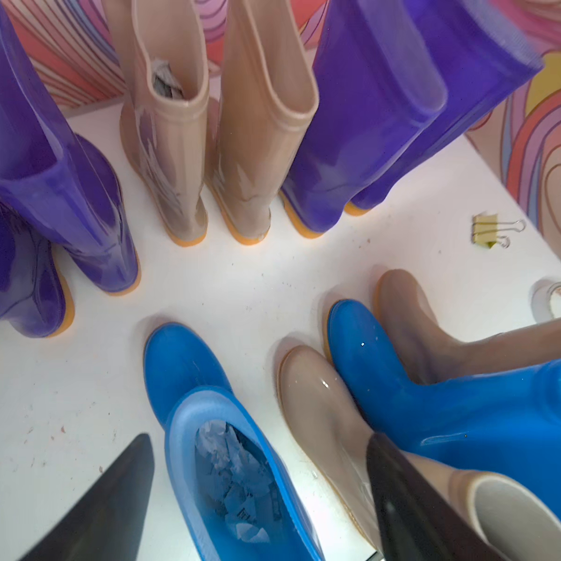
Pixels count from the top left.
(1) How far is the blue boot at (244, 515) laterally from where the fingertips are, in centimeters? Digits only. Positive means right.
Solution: -1.3
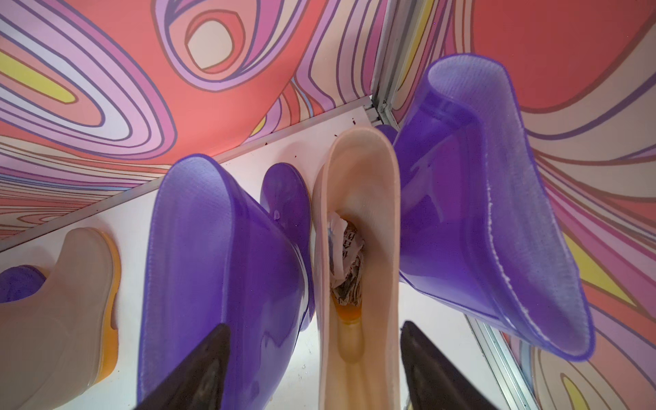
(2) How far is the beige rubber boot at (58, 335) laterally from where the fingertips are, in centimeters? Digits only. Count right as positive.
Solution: -36.2
